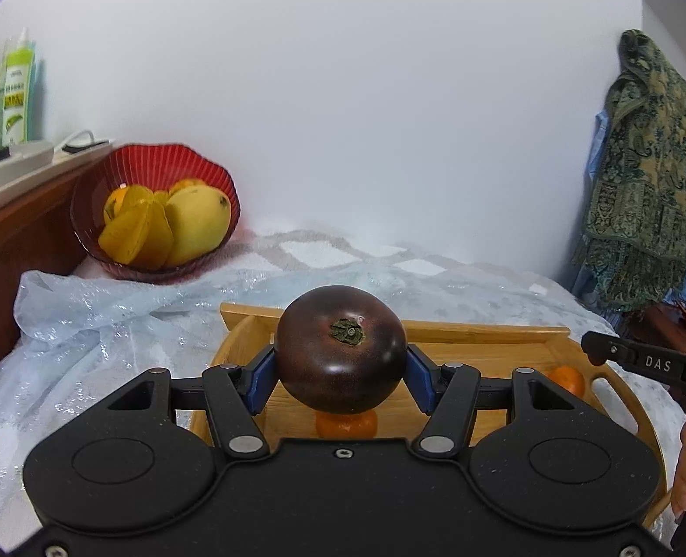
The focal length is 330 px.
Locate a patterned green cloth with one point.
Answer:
(638, 171)

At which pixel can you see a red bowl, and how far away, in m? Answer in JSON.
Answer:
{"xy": [127, 166], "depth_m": 0.356}

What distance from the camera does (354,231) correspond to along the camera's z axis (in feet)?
1.848

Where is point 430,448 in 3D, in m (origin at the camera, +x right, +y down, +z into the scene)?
(0.018, 0.036, 0.060)

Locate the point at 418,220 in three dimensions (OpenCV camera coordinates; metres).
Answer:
(0.135, -0.103, 0.568)

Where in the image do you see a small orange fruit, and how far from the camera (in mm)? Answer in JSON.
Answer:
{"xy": [346, 424], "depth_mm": 170}

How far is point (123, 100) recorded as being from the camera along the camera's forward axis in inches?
15.01

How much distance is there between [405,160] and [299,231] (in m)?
0.211

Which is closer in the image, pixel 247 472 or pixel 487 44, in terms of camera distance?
pixel 247 472

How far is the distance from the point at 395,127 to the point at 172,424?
0.514 meters

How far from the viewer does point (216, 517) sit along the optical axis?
0.131 ft

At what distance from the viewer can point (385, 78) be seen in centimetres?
43.5

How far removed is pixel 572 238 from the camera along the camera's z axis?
0.633m

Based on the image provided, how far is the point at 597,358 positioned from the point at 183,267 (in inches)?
15.70

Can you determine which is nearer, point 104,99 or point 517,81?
point 104,99

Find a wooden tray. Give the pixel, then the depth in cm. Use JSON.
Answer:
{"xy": [485, 345], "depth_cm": 30.1}

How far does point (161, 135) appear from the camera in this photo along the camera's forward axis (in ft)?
1.402

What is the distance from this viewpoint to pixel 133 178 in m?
0.371

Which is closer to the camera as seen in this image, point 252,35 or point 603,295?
point 252,35

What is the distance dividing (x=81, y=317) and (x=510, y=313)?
485 millimetres

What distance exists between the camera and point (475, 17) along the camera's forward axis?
380mm

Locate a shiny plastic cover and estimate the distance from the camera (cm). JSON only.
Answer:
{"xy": [127, 328], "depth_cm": 22.4}
